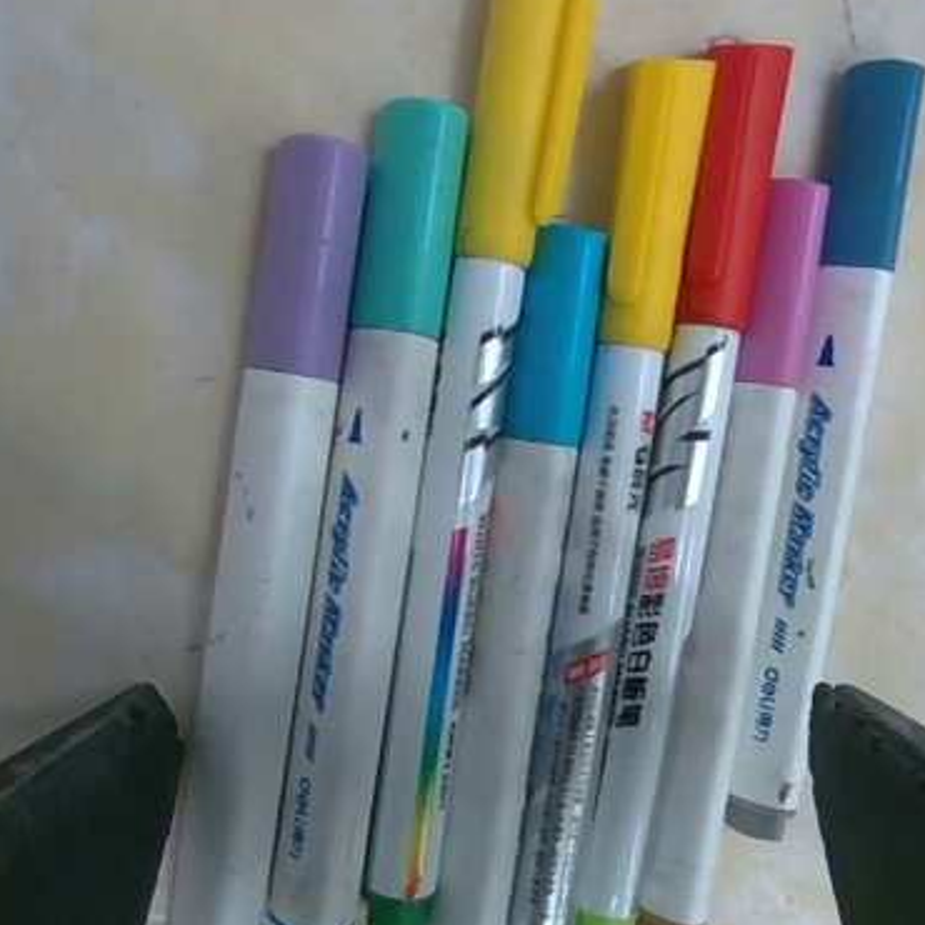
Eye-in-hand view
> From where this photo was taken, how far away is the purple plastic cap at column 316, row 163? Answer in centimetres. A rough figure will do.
14
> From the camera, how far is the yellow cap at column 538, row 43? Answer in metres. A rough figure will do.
0.14
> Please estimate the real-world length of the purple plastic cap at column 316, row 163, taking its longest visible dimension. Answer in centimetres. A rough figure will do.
3
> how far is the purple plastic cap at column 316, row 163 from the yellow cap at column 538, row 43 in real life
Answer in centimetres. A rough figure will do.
3
